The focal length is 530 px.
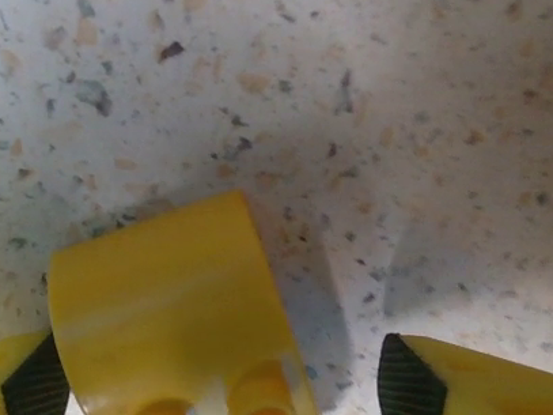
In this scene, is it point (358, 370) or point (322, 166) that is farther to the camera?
point (358, 370)

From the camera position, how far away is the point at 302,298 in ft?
0.322

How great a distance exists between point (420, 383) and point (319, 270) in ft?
0.079

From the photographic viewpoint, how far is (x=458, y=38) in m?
0.077

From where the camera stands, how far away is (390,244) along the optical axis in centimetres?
9.6

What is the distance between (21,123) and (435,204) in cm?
6.7

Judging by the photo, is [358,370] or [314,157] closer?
[314,157]

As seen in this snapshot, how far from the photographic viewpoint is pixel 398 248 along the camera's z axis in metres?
0.097

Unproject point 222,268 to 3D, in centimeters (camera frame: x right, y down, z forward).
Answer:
(-0.8, 0.8, 7.5)

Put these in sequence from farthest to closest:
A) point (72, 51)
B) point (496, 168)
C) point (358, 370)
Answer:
1. point (358, 370)
2. point (496, 168)
3. point (72, 51)

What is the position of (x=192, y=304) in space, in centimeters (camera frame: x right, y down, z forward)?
(-1.2, 1.3, 7.4)

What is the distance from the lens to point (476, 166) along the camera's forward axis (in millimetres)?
91

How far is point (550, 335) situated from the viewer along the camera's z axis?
122mm

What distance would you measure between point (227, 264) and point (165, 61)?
29 mm

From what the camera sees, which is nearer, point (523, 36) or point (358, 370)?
point (523, 36)

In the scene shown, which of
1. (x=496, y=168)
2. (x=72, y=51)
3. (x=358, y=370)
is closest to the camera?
(x=72, y=51)

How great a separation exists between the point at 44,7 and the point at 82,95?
1.2 centimetres

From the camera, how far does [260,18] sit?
0.223 ft

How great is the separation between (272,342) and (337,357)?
0.037 meters

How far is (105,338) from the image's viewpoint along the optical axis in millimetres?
73

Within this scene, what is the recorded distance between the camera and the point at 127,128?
7.2 cm

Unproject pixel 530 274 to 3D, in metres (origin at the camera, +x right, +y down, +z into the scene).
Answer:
(0.049, 0.013, 0.110)

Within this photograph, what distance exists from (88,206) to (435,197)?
5.7 cm
